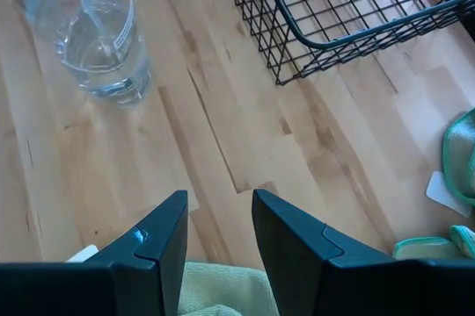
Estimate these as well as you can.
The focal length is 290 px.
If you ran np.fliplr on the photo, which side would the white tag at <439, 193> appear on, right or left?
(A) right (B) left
B
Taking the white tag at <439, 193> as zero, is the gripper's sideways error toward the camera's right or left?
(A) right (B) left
B
